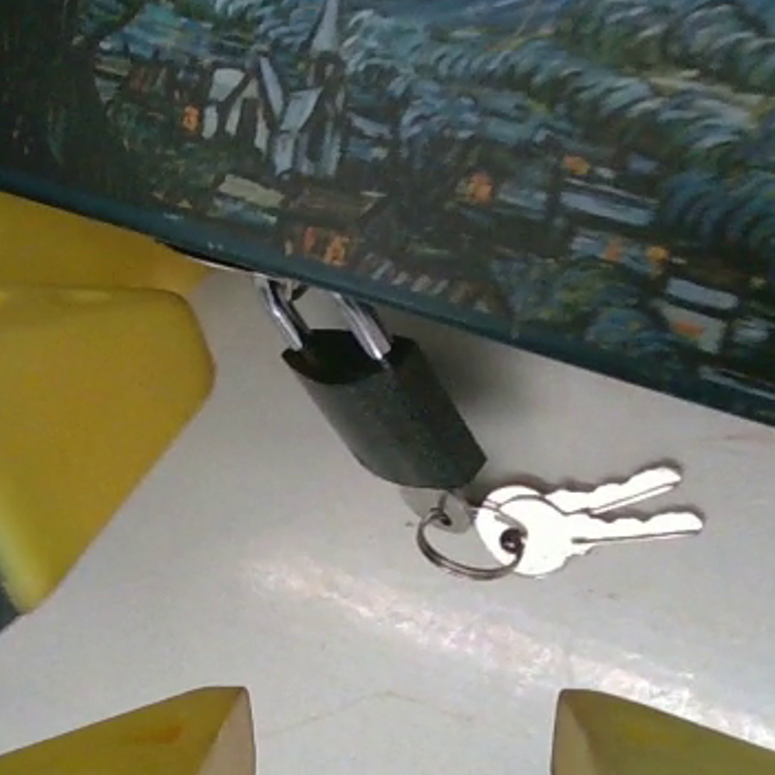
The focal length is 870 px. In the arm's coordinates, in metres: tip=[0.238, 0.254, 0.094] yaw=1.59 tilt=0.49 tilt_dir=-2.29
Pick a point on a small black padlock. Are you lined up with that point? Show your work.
Small black padlock: at (378, 416)
Where the gripper would land: (555, 537)
Offset right in the image ≈ -0.024 m
Offset up in the image ≈ 0.027 m
Image right, in the arm's axes = (cos(yaw), sin(yaw)) = (cos(1.59), sin(1.59)) = (-0.019, 1.000)
Image up, in the arm's axes = (-sin(yaw), cos(yaw)) = (-1.000, -0.019)
Move = offset right × image right + offset up × image up = -0.024 × (-0.019, 1.000) + 0.027 × (-1.000, -0.019) = (-0.027, -0.025) m
Target = tip + move = (0.238, 0.254) + (-0.027, -0.025) = (0.211, 0.229) m
Distance to move = √((-0.027)² + (-0.025)²) = 0.037 m
Lined up (within 0.02 m)? 0.037 ≥ 0.02, so no
